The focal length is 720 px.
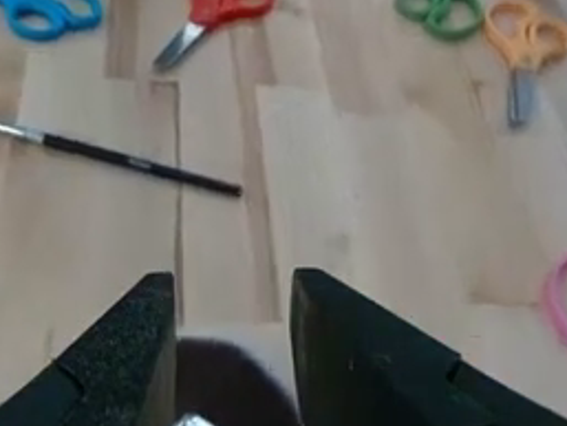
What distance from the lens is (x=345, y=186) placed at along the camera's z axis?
37.5 cm

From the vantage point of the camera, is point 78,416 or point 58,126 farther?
point 58,126

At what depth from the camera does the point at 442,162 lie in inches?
15.70

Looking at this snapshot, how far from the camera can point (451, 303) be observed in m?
0.338

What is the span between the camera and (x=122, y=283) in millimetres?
312

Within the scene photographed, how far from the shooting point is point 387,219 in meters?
0.366

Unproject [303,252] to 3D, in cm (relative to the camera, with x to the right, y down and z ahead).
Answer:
(0.8, 1.8, 34.2)

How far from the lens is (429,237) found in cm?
36.3

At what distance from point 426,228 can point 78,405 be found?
0.314 metres

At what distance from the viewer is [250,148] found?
0.380 metres

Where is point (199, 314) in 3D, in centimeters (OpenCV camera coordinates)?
(-3.7, 4.4, 30.9)

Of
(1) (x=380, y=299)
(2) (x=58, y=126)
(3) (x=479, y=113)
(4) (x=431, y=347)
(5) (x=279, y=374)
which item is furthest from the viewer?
(3) (x=479, y=113)

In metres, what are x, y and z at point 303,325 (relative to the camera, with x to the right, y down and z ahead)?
(0.002, 0.015, 0.099)

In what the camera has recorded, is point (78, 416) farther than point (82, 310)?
No

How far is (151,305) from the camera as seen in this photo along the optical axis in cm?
9.0

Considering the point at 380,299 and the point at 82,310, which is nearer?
the point at 82,310

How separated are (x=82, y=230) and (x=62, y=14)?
163mm

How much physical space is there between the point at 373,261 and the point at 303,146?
0.078m

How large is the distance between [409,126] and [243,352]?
17.6 cm

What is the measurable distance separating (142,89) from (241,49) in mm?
72

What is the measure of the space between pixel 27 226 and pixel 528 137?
278 mm

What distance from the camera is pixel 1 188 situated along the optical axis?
0.333m

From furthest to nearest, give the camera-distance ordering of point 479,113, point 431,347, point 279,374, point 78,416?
point 479,113, point 279,374, point 431,347, point 78,416
